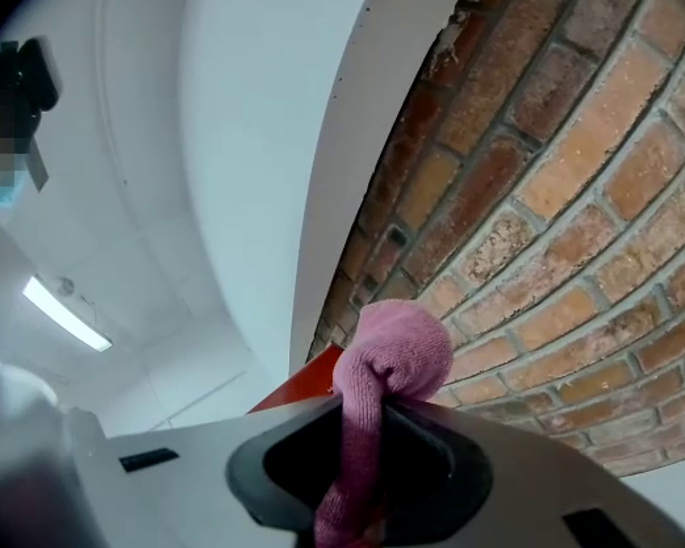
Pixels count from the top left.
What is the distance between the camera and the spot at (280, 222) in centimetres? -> around 26.0 centimetres
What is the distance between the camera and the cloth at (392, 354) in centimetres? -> around 9.1 centimetres
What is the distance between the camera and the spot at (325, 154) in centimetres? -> around 17.3 centimetres
